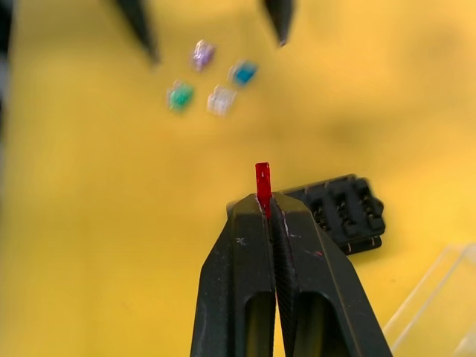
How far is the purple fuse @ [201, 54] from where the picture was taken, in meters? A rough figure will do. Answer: 0.25 meters
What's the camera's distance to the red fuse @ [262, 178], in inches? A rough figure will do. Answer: 4 inches
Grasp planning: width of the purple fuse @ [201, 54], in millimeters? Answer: 17 millimeters
